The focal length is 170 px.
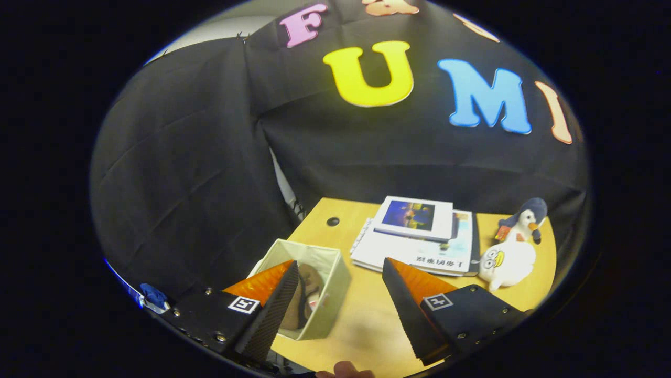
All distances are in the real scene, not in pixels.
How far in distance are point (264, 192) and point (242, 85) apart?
757mm

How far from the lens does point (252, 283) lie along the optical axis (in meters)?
0.09

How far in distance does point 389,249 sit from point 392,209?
0.536ft

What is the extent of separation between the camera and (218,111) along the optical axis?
0.59 metres

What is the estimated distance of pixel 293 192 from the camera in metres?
1.17

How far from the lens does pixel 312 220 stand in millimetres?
777

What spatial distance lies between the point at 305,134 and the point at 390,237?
645mm

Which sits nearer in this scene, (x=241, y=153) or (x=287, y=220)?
(x=241, y=153)

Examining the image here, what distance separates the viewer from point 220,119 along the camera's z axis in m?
0.62

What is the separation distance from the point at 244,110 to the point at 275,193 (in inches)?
24.32

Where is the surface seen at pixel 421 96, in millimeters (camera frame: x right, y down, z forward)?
(279, -400, 460)

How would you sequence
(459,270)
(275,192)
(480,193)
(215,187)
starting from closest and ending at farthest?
(459,270) → (480,193) → (215,187) → (275,192)

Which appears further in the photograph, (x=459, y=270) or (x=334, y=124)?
(x=334, y=124)

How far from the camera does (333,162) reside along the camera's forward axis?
804 millimetres

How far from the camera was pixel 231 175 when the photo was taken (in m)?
0.77

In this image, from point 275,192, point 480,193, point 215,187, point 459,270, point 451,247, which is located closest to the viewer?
point 459,270

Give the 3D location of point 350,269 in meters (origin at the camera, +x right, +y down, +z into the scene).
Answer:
(0.029, 0.267, 0.498)

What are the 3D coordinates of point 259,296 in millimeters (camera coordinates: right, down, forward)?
(-50, 70, 79)

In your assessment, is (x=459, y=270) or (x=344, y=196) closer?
(x=459, y=270)

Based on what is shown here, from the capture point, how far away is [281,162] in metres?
0.97

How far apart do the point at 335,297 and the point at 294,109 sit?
0.86m

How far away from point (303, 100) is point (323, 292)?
32.19 inches

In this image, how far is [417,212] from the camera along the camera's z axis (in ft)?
1.69
